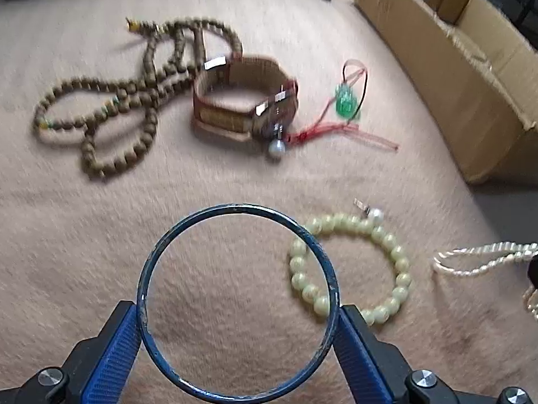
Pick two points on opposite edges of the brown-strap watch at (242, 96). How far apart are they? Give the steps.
True span ≈ 5.9 cm
Edges: (195, 77), (293, 117)
Span in pixels = √((293 − 195)² + (117 − 77)²) = 106 px
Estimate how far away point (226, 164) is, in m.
0.17
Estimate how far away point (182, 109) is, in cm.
19.0
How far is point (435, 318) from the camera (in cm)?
14.8
